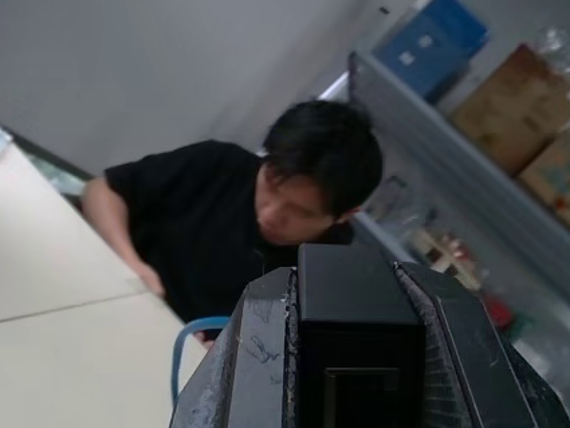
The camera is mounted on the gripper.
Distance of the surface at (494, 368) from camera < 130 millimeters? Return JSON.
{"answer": true}

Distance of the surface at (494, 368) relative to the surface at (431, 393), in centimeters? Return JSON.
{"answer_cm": 1.0}

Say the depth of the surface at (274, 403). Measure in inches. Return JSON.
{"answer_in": 2.3}

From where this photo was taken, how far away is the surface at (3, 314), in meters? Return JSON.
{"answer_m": 0.381}

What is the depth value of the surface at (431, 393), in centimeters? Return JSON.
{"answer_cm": 6.9}

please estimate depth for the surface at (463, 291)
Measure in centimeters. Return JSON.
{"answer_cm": 7.8}

